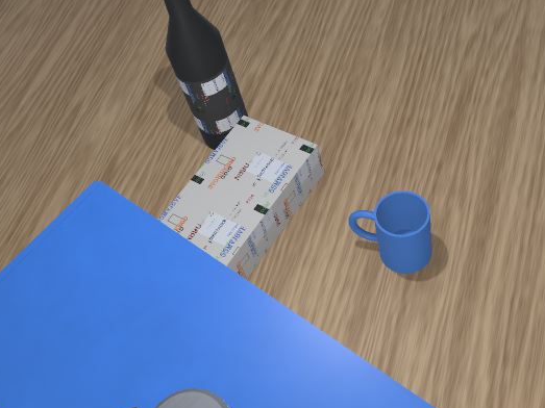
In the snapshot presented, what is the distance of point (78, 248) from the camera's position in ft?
2.517

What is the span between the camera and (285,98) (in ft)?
3.742

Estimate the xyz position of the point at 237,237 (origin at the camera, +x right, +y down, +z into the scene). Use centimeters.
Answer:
(-4.5, 4.3, 93.2)

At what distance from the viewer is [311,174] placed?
101.0cm

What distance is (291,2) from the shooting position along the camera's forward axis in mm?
1264

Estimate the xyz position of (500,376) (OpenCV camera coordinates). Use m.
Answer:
(0.255, 0.193, 0.836)

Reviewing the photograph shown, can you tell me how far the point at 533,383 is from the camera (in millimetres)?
824

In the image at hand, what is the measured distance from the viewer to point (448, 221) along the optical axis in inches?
37.83

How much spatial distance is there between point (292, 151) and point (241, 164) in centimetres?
7.1

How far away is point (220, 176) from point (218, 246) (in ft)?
0.361

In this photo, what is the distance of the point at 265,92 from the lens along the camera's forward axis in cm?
115.6

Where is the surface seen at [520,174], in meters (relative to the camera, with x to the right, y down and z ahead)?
(0.326, -0.039, 0.979)

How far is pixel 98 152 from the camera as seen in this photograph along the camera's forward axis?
1154 millimetres

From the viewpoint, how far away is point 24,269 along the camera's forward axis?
766 millimetres

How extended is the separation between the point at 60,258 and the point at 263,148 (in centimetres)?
34.5
